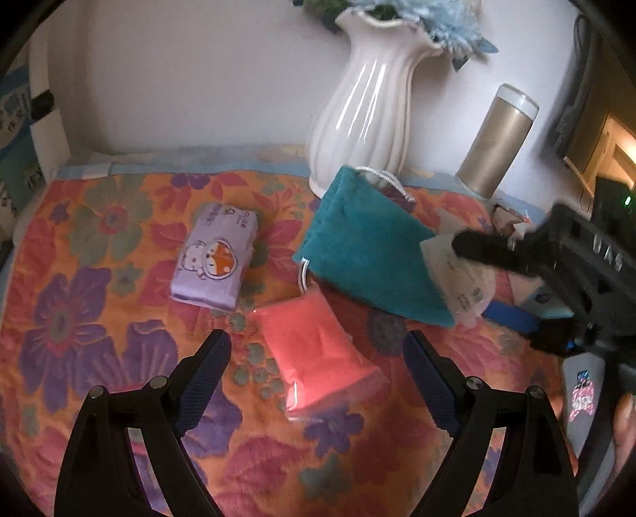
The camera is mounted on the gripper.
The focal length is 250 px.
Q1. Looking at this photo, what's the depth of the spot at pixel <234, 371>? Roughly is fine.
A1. 12 centimeters

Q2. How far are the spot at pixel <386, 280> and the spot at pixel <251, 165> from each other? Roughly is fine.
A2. 17 centimeters

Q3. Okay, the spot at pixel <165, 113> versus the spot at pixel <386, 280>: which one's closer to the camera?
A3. the spot at pixel <386, 280>

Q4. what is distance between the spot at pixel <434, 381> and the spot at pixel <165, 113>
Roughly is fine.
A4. 34 centimeters

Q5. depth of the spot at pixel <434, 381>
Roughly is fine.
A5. 7 centimeters

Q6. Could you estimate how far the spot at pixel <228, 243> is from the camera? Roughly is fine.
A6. 14 centimeters

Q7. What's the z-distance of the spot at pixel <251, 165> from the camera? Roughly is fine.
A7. 23 centimeters

